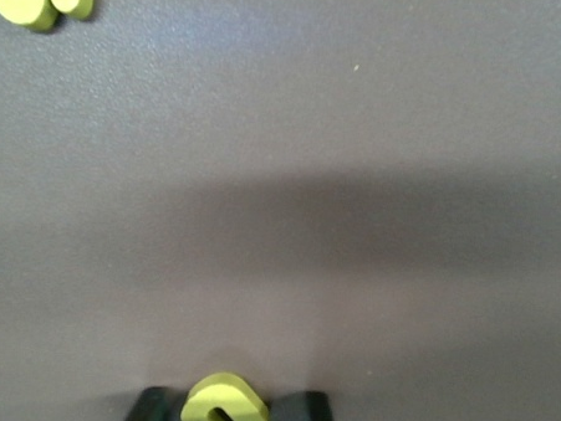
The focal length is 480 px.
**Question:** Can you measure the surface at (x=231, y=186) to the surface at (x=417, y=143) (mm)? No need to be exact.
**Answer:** 54

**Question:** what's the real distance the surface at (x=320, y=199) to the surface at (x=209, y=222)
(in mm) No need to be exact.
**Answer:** 33

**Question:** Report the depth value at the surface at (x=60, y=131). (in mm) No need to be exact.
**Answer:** 137

